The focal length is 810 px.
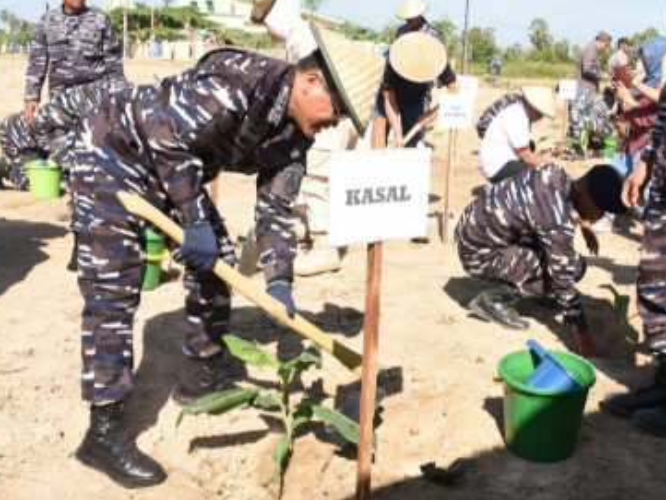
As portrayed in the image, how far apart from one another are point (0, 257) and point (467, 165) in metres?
7.51

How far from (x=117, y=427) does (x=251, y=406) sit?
0.69m

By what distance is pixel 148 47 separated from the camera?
116ft

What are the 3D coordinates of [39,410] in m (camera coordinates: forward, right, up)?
(3.95, -1.38, -0.75)

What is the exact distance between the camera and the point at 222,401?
3.30 meters

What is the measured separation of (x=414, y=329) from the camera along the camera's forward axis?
4.97 metres

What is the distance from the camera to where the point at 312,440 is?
3.57m

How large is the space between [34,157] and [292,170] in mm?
6397

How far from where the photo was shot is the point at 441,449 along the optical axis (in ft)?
11.5

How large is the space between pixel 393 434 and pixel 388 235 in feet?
3.87

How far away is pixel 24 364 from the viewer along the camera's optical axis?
4436 millimetres

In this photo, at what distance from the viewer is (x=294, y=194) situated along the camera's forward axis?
3554mm

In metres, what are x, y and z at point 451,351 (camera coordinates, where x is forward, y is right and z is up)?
(4.64, 0.68, -0.58)

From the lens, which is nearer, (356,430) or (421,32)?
(356,430)

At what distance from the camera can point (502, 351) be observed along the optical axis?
4.67m

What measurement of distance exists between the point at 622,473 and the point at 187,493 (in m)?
1.74

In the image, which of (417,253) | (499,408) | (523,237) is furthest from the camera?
(417,253)

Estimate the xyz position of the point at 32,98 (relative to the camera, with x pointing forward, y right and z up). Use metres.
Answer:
(7.14, -2.62, 1.33)

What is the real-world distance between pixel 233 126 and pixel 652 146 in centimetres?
192

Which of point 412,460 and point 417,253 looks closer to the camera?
point 412,460

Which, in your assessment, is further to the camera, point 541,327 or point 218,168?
point 541,327

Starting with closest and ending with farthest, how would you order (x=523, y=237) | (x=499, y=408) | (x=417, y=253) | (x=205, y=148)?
1. (x=205, y=148)
2. (x=499, y=408)
3. (x=523, y=237)
4. (x=417, y=253)

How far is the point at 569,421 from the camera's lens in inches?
129
